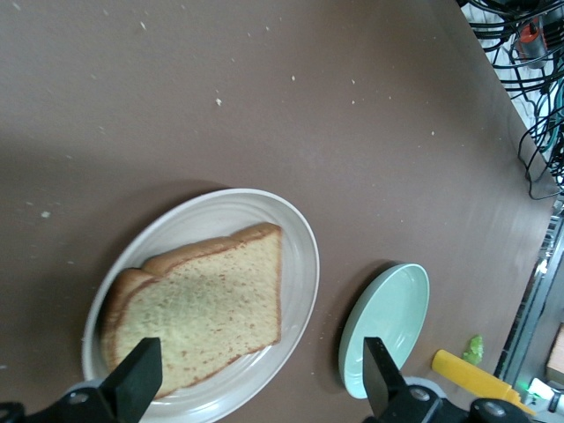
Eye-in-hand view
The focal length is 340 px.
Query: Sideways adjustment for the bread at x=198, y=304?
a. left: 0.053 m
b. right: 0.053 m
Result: a
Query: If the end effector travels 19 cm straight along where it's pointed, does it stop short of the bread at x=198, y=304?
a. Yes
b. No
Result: b
